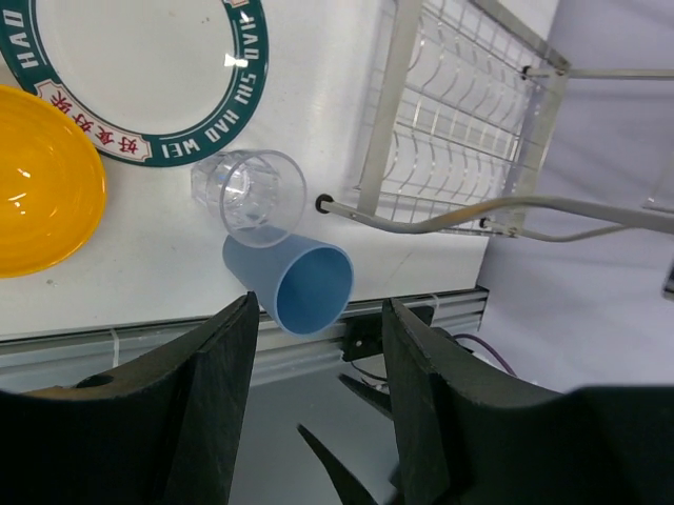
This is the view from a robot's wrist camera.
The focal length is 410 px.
Between the surface at <34, 204> and the surface at <259, 189>, the one lying at greater depth is the surface at <259, 189>.
Of the surface at <552, 99> and the surface at <103, 251>, nearest the camera position is the surface at <103, 251>.
The surface at <235, 142> and the surface at <536, 320> are 64.7 cm apart.
The camera sees the surface at <614, 263> at a depth of 67.4 cm.
Between the surface at <536, 320> and the surface at <235, 142>, the one that comes first in depth is the surface at <235, 142>.
The segment joining the surface at <259, 189> and the surface at <614, 263> has a length of 60.0 cm.
